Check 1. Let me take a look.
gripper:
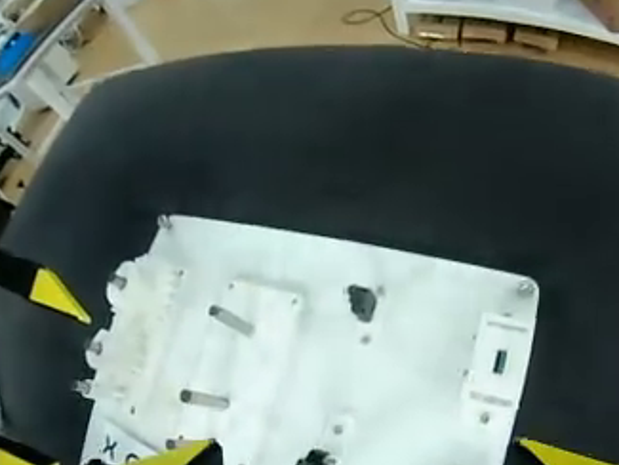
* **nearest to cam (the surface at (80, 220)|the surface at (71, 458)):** The surface at (71, 458)
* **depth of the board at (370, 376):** 21.3 cm
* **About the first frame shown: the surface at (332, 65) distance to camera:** 37.5 cm
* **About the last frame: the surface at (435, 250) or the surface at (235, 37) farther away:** The surface at (235, 37)
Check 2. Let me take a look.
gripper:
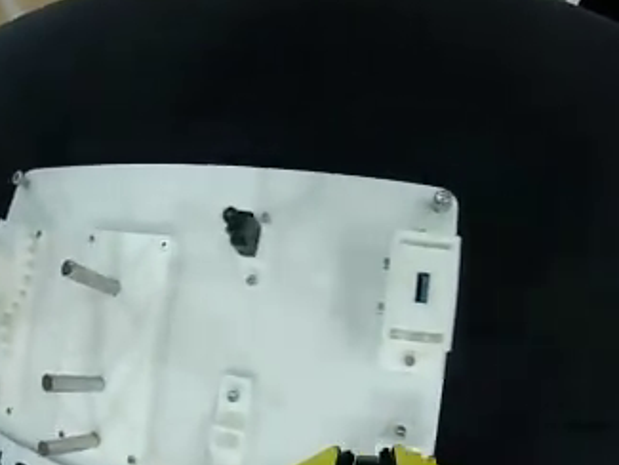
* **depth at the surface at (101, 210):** 21.7 cm
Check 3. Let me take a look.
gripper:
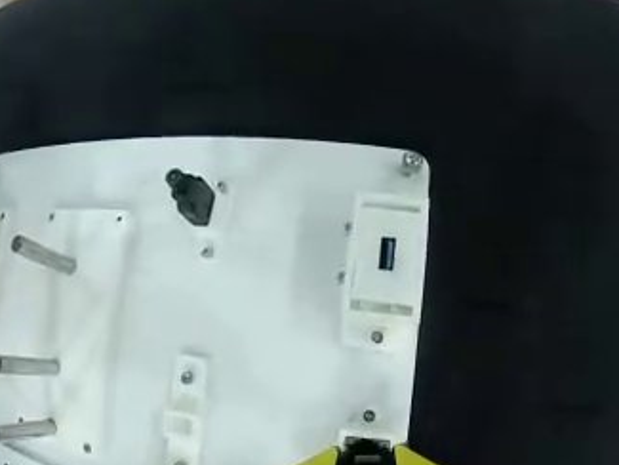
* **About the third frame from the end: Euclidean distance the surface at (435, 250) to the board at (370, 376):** 8.8 cm
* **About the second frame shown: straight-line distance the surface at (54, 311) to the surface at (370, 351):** 18.1 cm
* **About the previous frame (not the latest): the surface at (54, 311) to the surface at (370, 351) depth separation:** 3.1 cm
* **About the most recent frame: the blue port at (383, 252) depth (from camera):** 14.2 cm
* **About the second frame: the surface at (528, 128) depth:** 21.0 cm
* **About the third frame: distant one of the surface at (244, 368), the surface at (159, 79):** The surface at (159, 79)
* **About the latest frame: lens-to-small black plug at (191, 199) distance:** 14.7 cm
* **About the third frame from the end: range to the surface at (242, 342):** 25.1 cm
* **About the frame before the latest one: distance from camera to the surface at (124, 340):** 18.5 cm
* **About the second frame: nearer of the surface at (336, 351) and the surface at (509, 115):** The surface at (336, 351)
